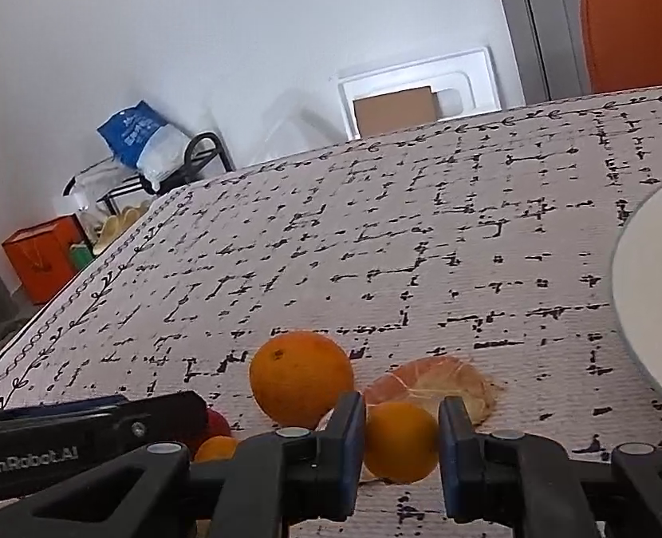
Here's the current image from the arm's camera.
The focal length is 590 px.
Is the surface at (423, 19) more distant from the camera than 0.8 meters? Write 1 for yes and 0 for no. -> 1
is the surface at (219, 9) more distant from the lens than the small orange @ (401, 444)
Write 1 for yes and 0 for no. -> 1
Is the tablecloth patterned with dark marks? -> Yes, it is.
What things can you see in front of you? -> I see oranges and other fruit on a patterned tablecloth, part of a white plate, a blue and white bag, an orange box and a white tray-like object by the wall.
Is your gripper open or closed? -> Partly open, around a small orange fruit.
